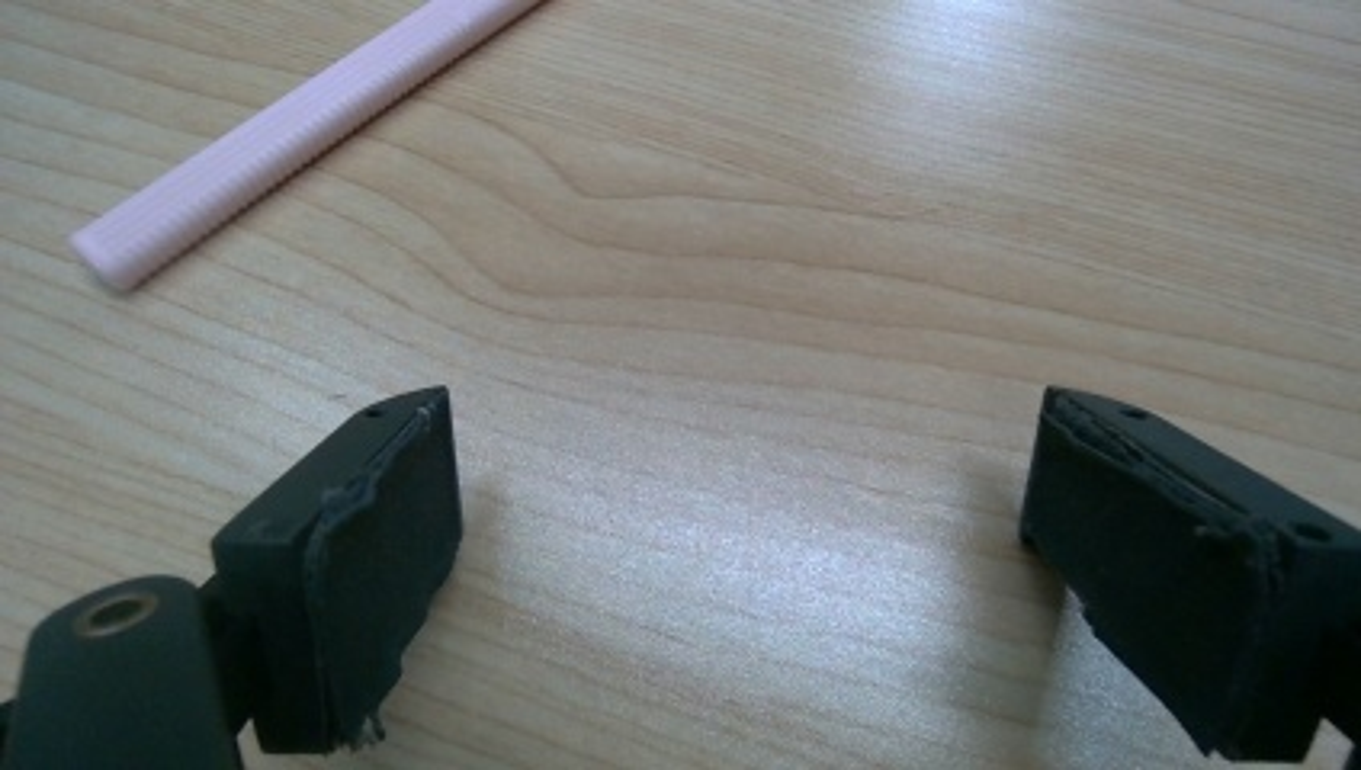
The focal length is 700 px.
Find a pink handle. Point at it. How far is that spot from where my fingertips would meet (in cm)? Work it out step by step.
Where the fingertips would meet: at (734, 425), depth ~ 11.2 cm
Pink handle: at (162, 219), depth ~ 12.3 cm
Ahead = object depth - fingertip depth = 12.3 - 11.2 = 1.1 cm
Right of the fingertips ~ -10.1 cm
Down from the fingertips ~ -3.6 cm
Total distance = sqrt(ahead**2 + right**2 + down**2) = sqrt(1.1**2 + (-10.1)**2 + (-3.6)**2) = 10.8 cm
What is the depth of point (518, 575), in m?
0.100
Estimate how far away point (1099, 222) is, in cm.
13.0
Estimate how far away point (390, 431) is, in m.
0.077
